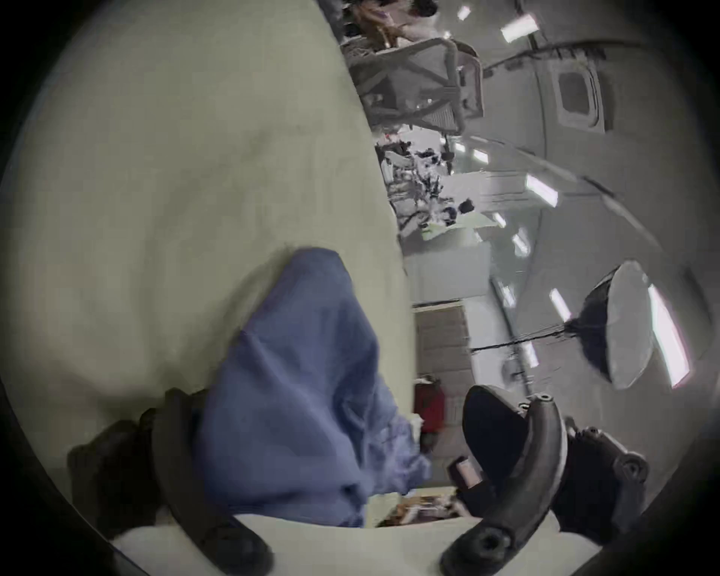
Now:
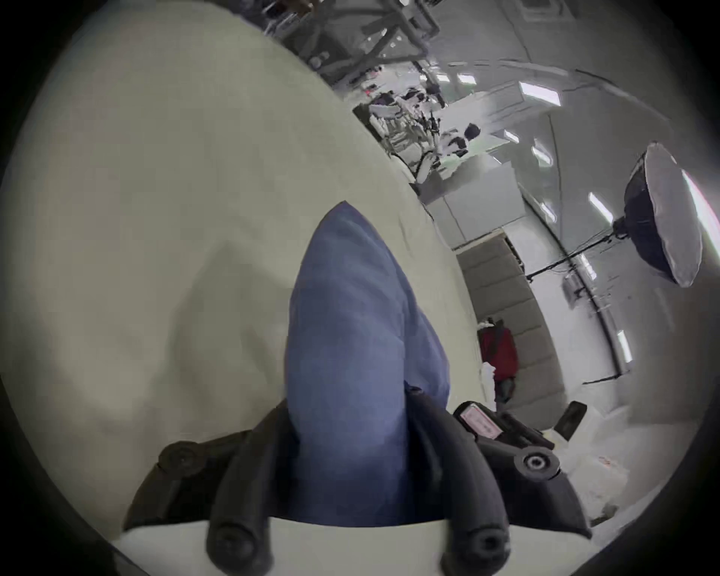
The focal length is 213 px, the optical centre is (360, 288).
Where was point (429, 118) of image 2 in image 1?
[433, 182]
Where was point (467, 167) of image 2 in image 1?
[449, 236]
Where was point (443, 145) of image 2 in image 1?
[437, 210]
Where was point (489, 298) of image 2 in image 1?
[432, 359]
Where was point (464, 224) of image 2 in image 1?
[429, 286]
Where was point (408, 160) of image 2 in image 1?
[400, 211]
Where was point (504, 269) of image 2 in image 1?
[452, 337]
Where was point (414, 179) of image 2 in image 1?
[399, 231]
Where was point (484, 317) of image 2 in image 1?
[423, 374]
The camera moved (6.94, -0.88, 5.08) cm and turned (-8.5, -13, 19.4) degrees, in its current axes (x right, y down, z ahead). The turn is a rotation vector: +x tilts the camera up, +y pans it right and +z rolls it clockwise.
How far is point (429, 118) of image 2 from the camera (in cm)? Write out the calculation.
Same point in image 1: (433, 182)
Lens distortion: too large to triangulate
Depth ≈ 208.0 cm
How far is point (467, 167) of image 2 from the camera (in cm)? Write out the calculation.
Same point in image 1: (449, 236)
Lens distortion: too large to triangulate
Depth ≈ 284.2 cm
